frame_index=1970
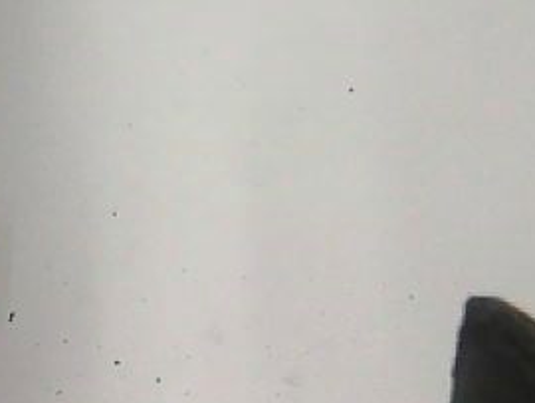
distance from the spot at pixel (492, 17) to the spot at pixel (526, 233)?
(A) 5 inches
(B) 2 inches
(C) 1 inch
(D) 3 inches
D
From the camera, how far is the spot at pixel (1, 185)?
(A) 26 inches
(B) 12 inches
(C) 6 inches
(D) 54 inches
B
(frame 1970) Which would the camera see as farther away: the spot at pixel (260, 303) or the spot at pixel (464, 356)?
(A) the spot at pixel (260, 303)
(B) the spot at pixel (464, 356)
A
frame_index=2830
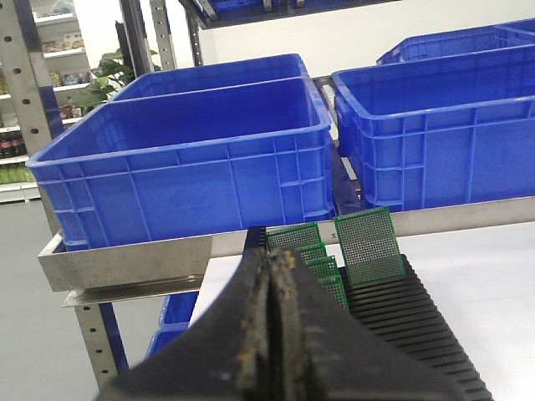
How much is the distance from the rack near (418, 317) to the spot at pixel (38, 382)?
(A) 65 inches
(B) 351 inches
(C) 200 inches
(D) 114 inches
A
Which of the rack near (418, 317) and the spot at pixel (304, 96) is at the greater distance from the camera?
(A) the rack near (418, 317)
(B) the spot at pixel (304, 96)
B
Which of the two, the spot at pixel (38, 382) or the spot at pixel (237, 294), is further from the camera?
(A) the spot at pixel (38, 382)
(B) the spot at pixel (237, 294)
A
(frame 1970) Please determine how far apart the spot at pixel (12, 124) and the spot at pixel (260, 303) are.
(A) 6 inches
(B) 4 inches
B
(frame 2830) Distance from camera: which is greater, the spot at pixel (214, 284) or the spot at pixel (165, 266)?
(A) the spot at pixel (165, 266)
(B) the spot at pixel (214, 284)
A
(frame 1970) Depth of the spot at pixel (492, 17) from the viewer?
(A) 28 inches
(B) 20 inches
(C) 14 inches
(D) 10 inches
C
